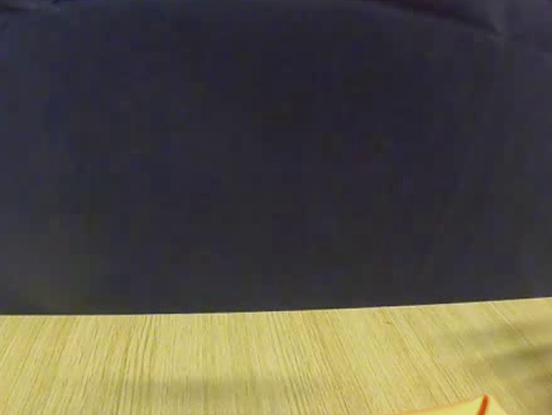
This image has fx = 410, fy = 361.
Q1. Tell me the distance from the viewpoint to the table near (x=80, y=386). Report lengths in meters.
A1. About 0.260 meters

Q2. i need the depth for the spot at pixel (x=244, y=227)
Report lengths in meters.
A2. About 0.321 meters

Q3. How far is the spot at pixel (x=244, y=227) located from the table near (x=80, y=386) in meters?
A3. About 0.198 meters

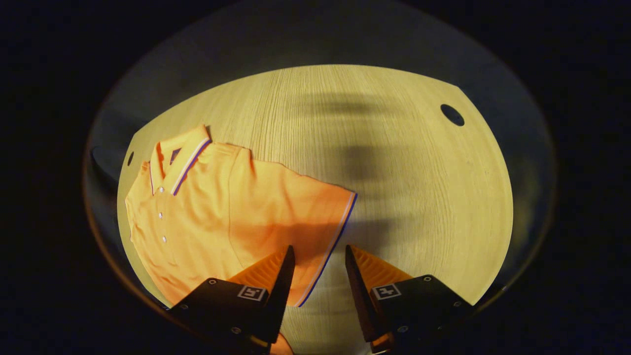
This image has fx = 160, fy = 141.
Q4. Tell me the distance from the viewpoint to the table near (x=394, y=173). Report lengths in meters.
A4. About 0.146 meters

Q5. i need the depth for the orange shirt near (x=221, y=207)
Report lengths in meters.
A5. About 0.138 meters

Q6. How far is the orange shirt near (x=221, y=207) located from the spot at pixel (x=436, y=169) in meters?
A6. About 0.238 meters

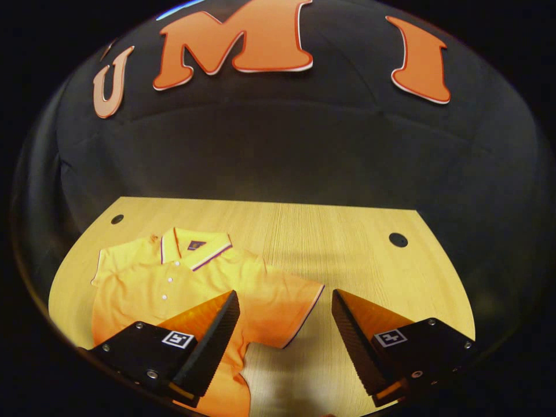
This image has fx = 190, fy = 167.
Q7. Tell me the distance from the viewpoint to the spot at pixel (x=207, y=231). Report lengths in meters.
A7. About 0.392 meters

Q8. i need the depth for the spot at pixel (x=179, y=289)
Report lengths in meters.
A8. About 0.252 meters

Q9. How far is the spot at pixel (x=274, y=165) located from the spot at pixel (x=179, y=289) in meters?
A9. About 0.339 meters

